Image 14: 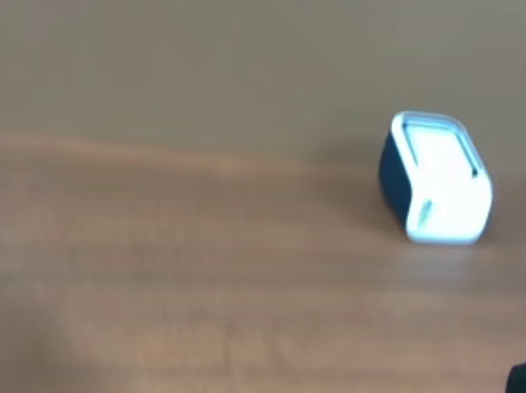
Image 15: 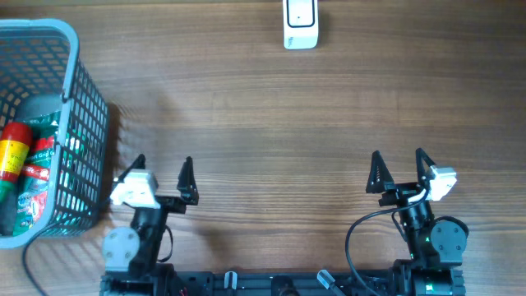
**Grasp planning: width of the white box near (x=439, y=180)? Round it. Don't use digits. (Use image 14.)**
eleven centimetres

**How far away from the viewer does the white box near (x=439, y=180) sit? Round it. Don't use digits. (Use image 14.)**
fifty-five centimetres

